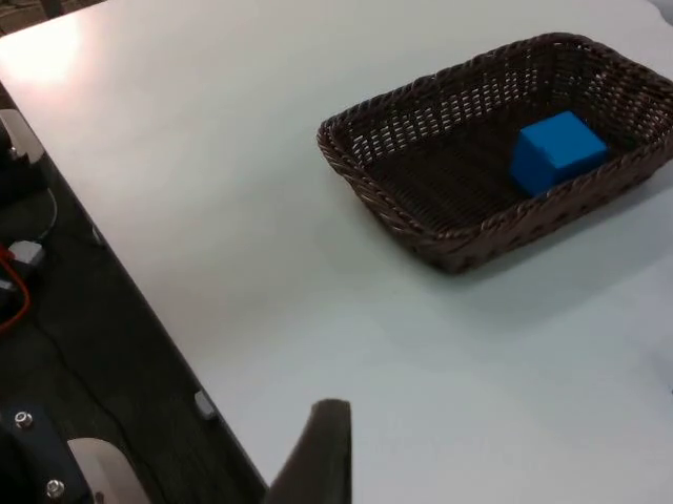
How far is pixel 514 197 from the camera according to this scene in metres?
0.554

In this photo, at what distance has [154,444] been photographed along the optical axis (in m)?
1.312

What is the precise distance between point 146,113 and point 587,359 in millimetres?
498

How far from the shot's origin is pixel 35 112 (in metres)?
0.697

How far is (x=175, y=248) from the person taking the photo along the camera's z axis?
549mm

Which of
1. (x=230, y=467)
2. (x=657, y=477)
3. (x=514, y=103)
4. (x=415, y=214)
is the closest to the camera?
(x=657, y=477)

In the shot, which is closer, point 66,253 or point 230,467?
point 230,467

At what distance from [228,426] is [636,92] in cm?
45.6

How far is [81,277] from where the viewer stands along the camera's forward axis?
1.631m

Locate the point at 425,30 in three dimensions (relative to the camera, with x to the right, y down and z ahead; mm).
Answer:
(107, -287, 770)

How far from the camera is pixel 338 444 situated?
95 mm

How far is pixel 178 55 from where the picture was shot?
0.762 meters

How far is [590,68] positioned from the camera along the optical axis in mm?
613

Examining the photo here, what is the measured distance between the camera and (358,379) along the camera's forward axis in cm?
45.2

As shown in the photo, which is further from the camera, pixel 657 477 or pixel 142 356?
pixel 142 356

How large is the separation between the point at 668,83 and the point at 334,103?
0.313 meters

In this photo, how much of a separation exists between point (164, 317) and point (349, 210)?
0.185 metres

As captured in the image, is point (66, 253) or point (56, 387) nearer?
point (56, 387)

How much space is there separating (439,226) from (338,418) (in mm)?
445

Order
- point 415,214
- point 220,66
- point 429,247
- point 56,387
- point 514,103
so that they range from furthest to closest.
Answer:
1. point 56,387
2. point 220,66
3. point 514,103
4. point 415,214
5. point 429,247

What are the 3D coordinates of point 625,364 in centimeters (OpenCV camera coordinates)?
(20.2, 6.6, 45.1)

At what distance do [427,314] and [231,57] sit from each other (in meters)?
0.433

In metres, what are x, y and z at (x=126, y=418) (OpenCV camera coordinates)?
(-0.438, 0.312, 1.356)
